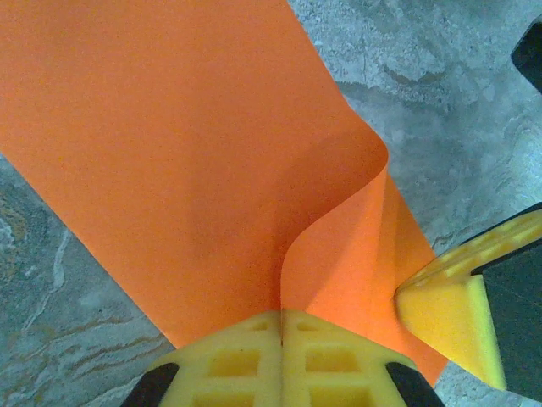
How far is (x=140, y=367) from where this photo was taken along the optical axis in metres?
0.089

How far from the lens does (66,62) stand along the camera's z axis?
8.3 centimetres

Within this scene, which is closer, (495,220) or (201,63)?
(201,63)

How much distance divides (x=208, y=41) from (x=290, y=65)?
29mm

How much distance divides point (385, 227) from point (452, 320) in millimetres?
40

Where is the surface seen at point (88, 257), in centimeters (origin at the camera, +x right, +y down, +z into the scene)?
(-4.8, 1.4, 8.5)

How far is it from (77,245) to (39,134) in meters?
0.029

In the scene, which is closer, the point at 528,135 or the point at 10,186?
the point at 10,186

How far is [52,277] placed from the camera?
81 millimetres

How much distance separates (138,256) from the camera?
0.294 ft

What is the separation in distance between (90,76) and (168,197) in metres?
0.037

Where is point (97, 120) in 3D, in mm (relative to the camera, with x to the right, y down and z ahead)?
(-46, -22, 86)

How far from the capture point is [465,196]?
0.157 meters

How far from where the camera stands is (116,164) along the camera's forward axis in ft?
0.288

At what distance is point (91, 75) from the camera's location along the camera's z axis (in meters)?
0.086

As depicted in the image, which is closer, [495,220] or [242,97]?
[242,97]

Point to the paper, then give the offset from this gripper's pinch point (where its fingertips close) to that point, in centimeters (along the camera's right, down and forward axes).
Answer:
[170, 144], offset (-3.1, -5.2, 0.1)

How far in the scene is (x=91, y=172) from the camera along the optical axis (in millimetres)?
85
